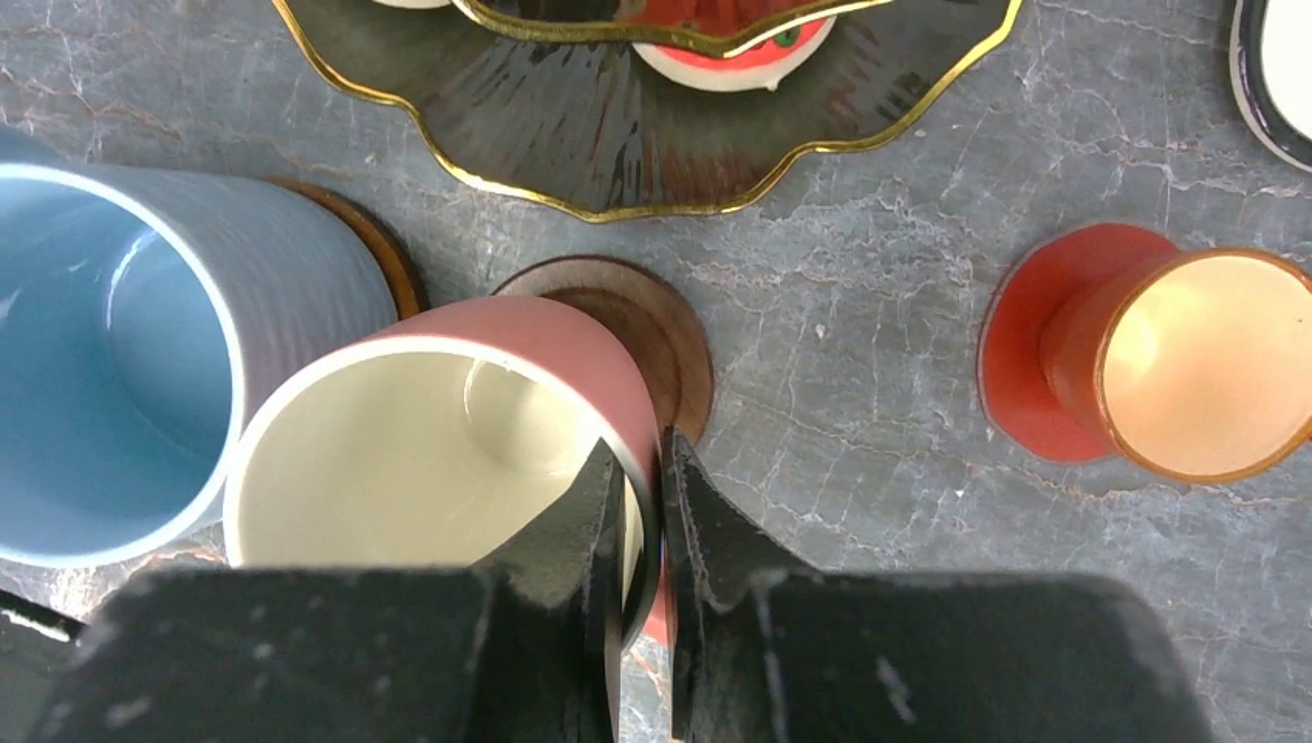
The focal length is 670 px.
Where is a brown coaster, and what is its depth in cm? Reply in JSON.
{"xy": [656, 332], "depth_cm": 23.3}
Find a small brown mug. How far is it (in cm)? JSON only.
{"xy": [1199, 364], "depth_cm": 20.1}
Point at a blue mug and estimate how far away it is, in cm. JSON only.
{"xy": [109, 356], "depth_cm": 21.6}
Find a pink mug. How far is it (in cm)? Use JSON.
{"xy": [451, 449], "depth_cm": 18.4}
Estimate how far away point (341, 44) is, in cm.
19.3
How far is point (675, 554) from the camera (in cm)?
8.4
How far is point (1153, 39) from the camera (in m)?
0.220
